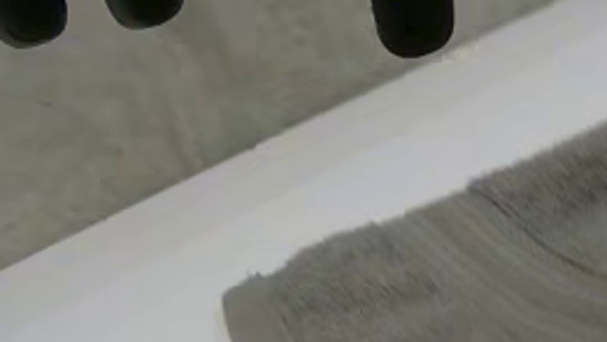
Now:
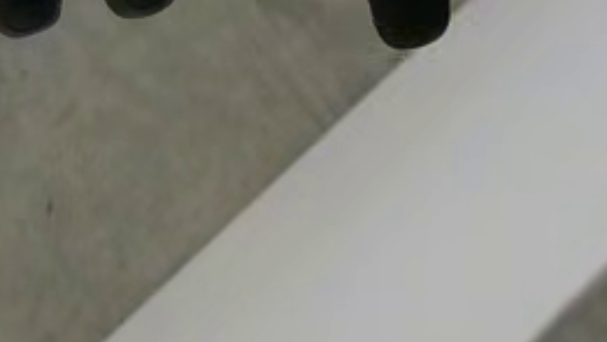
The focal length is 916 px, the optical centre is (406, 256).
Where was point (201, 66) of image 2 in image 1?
[64, 63]
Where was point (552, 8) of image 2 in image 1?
[466, 100]
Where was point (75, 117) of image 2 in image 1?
out of view
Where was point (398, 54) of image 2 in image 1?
[294, 118]
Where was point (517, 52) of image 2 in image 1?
[416, 133]
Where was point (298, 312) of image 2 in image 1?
out of view
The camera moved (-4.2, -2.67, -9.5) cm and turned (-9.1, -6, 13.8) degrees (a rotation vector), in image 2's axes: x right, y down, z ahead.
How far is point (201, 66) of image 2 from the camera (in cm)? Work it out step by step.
Same point in image 1: (64, 63)
Lens distortion: small
Without the rotation = (64, 63) rotated by (9.1, 6, -13.8) degrees = (105, -6)
Disparity in x = 105 − 201 = -96 px
Pixels from centre = 105 − 406 = -301 px
Depth = (focal length × move right − pixels from centre × move ahead) / disparity = (916 × (-4.2) − (-301) × (-9.5)) / (-96) = (-3847.2 − 2859.5) / (-96) = -6706.7 / (-96) = 69.9 cm
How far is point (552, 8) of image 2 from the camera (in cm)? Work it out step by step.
Same point in image 1: (466, 100)
Lens distortion: small
Without the rotation = (466, 100) rotated by (9.1, 6, -13.8) degrees = (508, -79)
Disparity in y = -79 − 8 = -87 px
Pixels from centre = -79 − 256 = -335 px
Depth = (focal length × move down − pixels from centre × move ahead) / disparity = (916 × (-2.67) − (-335) × (-9.5)) / (-87) = (-2445.72 − 3182.5) / (-87) = -5628.22 / (-87) = 64.7 cm
